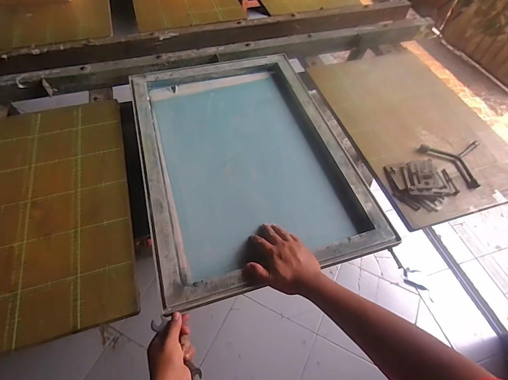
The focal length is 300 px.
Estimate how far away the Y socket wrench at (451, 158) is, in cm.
75.7
